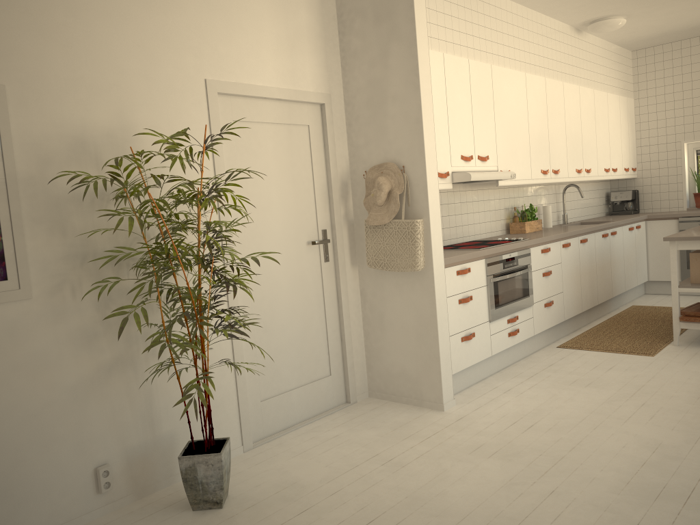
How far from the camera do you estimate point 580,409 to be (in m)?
3.58

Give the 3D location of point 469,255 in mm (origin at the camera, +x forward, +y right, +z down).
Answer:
(4027, 797, -18)

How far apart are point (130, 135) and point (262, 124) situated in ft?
2.81

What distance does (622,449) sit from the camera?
299cm

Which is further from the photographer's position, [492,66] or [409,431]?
[492,66]

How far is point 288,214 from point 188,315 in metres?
1.40

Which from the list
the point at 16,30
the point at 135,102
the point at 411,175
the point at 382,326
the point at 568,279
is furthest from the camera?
the point at 568,279

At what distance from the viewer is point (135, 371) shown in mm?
2882

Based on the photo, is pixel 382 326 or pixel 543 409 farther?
pixel 382 326

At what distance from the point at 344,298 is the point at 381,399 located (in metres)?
0.74

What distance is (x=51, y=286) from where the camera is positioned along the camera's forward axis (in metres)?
2.60

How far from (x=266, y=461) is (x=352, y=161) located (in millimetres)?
1939

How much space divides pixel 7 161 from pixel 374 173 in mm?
2086

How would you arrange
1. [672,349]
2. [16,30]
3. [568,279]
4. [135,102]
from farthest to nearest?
1. [568,279]
2. [672,349]
3. [135,102]
4. [16,30]

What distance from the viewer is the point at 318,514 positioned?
2.60 meters

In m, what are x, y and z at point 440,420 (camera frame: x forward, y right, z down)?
(3.59, 0.54, 0.96)

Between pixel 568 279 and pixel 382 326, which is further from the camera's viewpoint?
pixel 568 279

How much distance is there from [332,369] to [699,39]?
5965mm

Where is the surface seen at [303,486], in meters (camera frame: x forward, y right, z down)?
(2.88, -0.22, 1.09)

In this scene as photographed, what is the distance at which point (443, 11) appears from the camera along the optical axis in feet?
14.1

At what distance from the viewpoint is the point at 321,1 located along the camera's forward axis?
3843 mm

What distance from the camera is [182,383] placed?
3072mm

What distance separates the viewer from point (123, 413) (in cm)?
284
